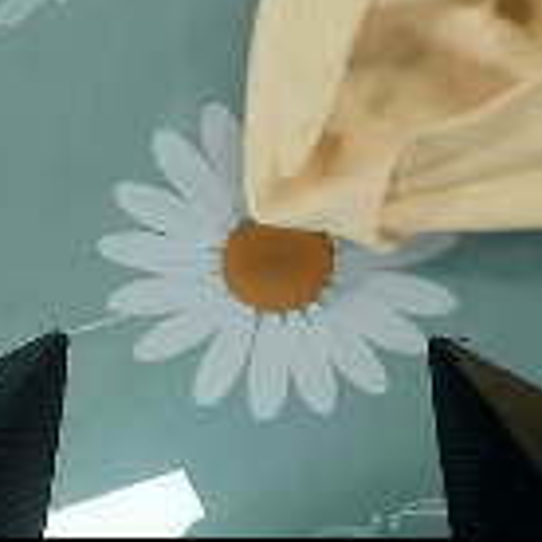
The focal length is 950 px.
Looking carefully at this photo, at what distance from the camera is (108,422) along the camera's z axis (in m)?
0.340

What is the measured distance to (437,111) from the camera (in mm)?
298

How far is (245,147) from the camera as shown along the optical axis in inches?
11.84

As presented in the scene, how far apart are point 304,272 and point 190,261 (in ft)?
0.127

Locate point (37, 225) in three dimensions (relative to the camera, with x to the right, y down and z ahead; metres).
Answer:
(-0.079, -0.015, 0.317)

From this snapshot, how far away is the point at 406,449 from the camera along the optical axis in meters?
0.342

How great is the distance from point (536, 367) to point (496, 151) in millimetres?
85

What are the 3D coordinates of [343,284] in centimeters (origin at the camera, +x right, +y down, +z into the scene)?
(2.5, 0.5, 32.0)

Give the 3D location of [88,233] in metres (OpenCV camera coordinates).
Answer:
(-0.061, -0.013, 0.317)

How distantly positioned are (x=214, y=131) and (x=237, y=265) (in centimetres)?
4.6

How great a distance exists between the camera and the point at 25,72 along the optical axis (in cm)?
30.1

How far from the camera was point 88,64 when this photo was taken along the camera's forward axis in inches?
11.81

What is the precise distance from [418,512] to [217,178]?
0.143 meters

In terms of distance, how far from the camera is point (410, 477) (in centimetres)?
34.5

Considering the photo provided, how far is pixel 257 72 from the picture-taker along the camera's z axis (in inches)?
11.48

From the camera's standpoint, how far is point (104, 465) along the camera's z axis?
0.345 meters

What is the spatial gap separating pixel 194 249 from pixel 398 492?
0.385ft
